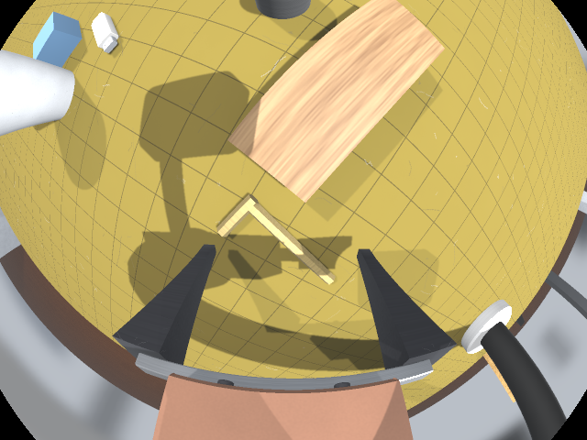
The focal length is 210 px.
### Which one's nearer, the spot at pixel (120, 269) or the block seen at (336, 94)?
The block seen at (336, 94).

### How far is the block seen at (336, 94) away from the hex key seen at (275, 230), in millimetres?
~79 mm

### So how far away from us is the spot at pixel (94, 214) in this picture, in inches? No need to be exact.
The spot at pixel (94, 214) sits about 5 in away.

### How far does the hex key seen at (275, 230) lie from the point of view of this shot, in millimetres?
The depth is 121 mm.

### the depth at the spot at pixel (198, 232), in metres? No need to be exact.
I'd say 0.13 m.

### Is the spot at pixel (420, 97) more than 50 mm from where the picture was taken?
Yep.

